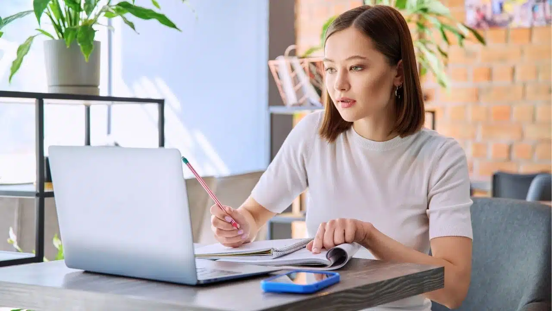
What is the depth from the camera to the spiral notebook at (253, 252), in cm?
317.9
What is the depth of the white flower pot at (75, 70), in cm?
415.0
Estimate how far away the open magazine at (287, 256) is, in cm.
310.3
